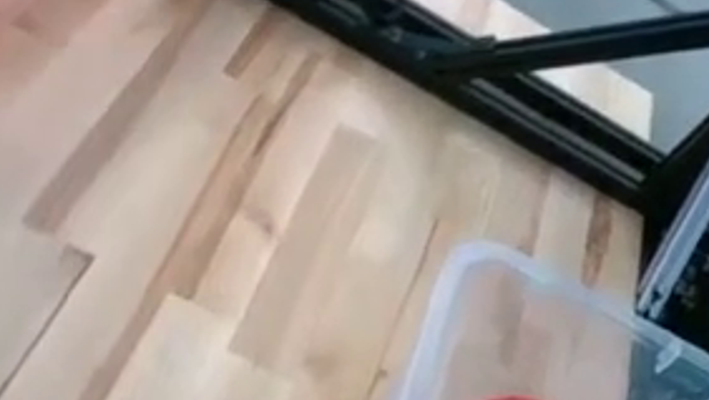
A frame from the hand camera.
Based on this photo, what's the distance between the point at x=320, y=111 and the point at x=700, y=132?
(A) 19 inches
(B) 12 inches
B
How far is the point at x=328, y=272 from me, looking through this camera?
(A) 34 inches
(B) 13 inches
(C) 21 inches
C
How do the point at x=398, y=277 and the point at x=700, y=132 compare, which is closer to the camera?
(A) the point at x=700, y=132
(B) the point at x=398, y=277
B
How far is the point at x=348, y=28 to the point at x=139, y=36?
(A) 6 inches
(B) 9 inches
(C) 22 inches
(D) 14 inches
A
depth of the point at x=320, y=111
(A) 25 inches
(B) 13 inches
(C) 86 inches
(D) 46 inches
A
